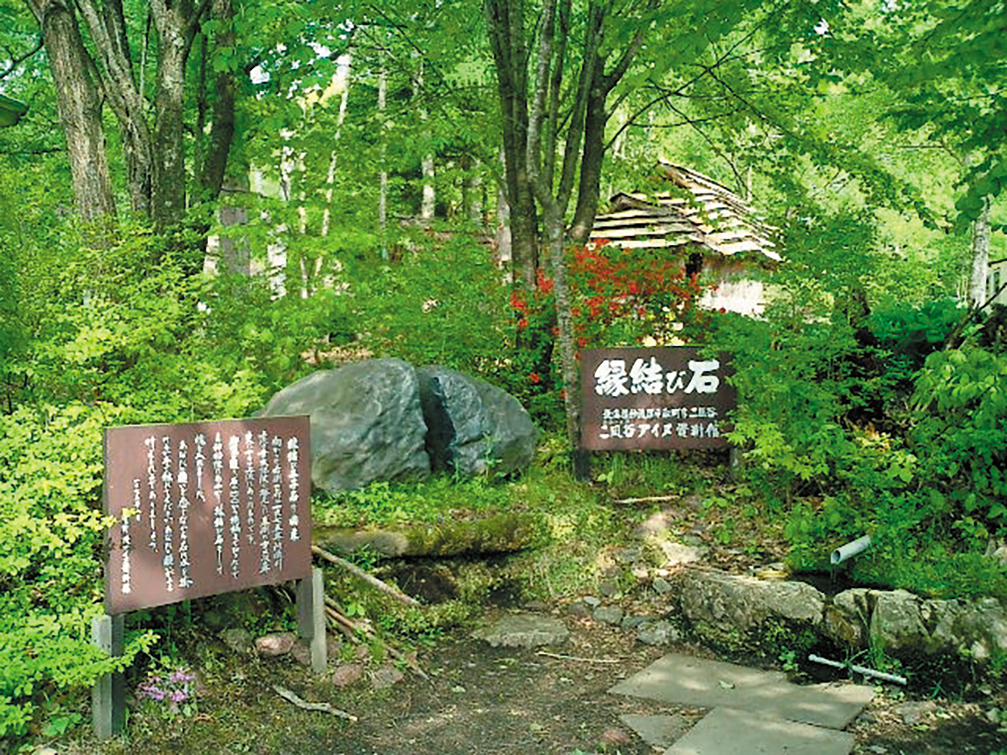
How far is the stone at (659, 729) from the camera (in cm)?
395.9
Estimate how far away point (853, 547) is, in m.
5.367
